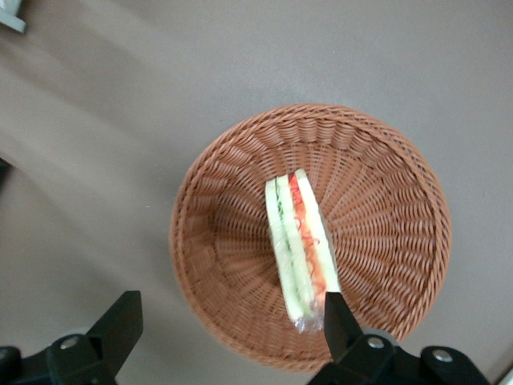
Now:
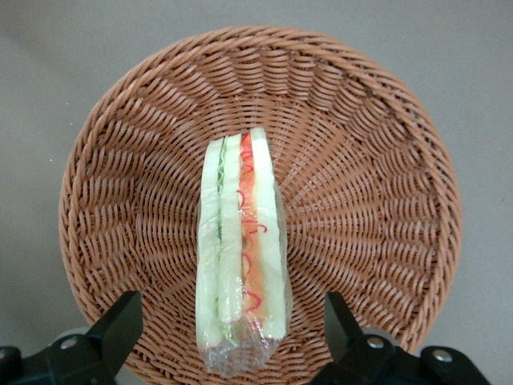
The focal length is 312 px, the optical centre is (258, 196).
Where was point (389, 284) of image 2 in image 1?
[405, 267]
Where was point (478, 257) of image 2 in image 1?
[470, 240]
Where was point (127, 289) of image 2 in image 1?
[217, 292]
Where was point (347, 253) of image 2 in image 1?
[372, 248]
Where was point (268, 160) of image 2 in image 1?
[311, 193]
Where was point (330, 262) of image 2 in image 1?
[360, 256]
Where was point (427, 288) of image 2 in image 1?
[431, 268]
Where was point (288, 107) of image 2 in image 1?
[317, 149]
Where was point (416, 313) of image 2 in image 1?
[425, 286]
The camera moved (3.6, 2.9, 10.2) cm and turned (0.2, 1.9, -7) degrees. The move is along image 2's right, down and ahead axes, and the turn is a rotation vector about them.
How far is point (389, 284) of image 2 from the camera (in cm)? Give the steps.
In image 1: (405, 267)
Lens distortion: small
Corrected for the turn = (405, 267) rotated by (-0.2, -1.9, 7) degrees = (383, 284)
Parallax in x = 383 - 389 = -6 px, too small to triangulate
Depth ≈ 25.2 cm
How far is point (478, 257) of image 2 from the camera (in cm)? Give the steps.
In image 1: (470, 240)
Lens distortion: small
Corrected for the turn = (470, 240) rotated by (-0.2, -1.9, 7) degrees = (449, 265)
Parallax in x = 449 - 478 = -29 px
Pixels from centre = 449 - 258 = 191 px
Depth = (focal length * move right - pixels from centre * move ahead) / parallax = (312 * 3.6 - 191 * 10.2) / (-29) = (1123.2 - 1948.2) / (-29) = -825 / (-29) = 28.4 cm
